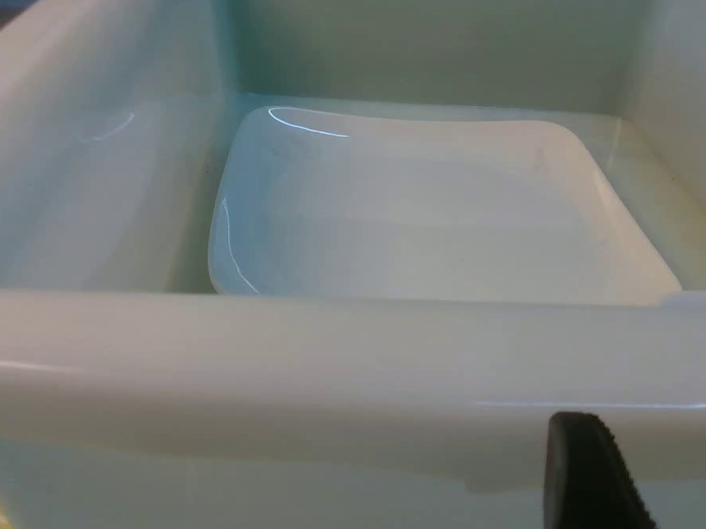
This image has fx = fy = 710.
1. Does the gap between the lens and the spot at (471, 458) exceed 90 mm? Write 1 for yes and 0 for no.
1
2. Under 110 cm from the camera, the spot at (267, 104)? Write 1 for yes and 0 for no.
1
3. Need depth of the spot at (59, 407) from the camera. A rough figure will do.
12 cm
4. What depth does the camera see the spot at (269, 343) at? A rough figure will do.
12 cm
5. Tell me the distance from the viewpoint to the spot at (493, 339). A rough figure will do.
13 cm
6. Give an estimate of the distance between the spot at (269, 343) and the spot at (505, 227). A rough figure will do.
31 cm
